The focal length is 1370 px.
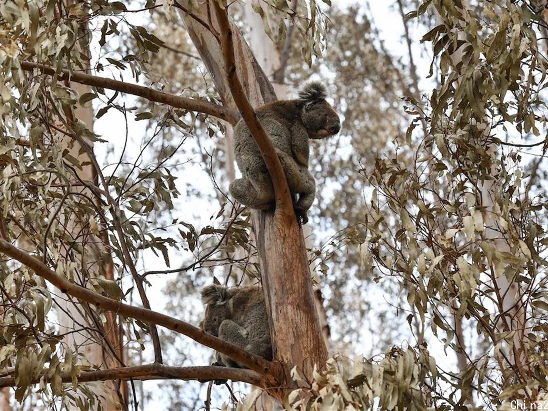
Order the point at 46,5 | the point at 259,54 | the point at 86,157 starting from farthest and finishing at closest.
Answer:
the point at 259,54
the point at 86,157
the point at 46,5

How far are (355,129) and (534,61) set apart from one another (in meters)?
21.7

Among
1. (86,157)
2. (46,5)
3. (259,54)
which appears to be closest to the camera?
(46,5)

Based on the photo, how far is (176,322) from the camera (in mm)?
5594

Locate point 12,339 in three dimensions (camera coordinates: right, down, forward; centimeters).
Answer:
(-148, 76, 776)

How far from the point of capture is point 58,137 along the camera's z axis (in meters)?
9.70

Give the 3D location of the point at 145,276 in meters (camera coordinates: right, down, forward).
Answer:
(-0.67, 0.37, 7.14)

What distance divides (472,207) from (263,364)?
1.22 metres

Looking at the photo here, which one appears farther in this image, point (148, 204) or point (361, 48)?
point (361, 48)

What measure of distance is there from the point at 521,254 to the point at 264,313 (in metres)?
2.54

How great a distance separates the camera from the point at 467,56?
7179 mm

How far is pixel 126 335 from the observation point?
993 cm

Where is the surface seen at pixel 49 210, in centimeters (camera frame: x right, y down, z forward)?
(-152, 3, 926)

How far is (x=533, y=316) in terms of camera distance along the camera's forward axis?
23.2 ft

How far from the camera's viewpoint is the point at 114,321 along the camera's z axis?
780 cm

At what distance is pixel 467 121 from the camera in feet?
24.0

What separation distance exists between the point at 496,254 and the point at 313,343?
1.15 m

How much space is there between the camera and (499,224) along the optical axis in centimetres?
707

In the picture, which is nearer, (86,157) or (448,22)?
(448,22)

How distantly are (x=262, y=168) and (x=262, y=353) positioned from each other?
112cm

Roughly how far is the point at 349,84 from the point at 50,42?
21755 mm

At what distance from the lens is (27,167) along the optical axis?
26.7 ft
